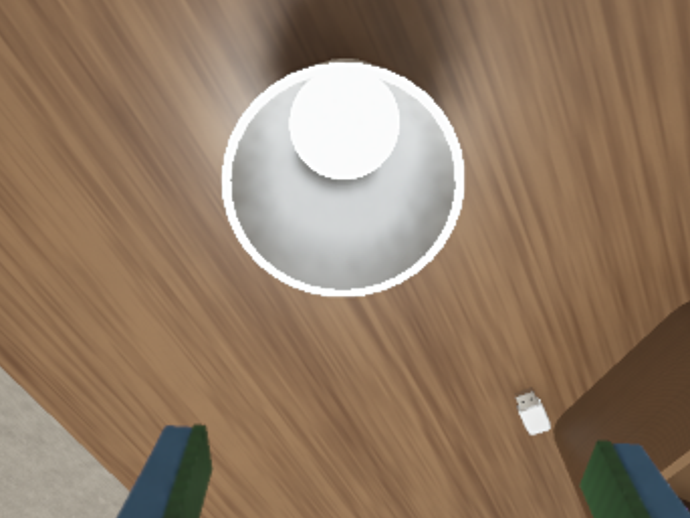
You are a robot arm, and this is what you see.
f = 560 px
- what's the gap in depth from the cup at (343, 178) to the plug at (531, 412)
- 6.6 cm
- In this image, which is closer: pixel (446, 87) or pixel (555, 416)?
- pixel (446, 87)
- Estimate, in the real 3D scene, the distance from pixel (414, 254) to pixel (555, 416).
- 22.4 cm
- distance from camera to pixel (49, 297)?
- 33.9 cm
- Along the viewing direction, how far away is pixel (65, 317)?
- 34.5 cm
